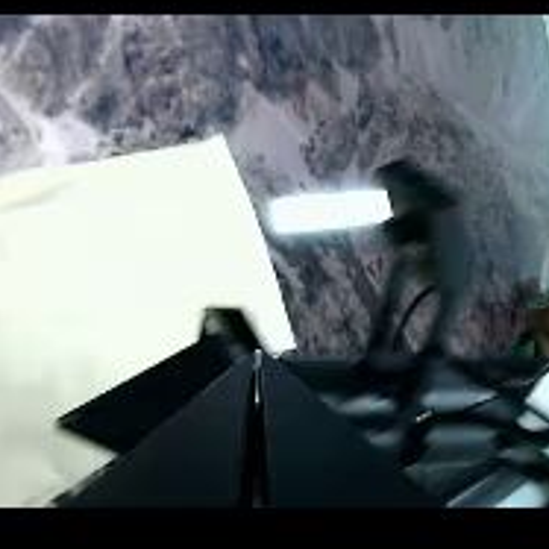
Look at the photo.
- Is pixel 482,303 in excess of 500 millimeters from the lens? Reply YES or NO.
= YES
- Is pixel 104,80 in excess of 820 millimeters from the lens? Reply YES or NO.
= NO
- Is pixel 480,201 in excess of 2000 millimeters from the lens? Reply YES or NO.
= NO
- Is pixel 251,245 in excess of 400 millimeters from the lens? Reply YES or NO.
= YES
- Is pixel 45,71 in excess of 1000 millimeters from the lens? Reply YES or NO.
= NO
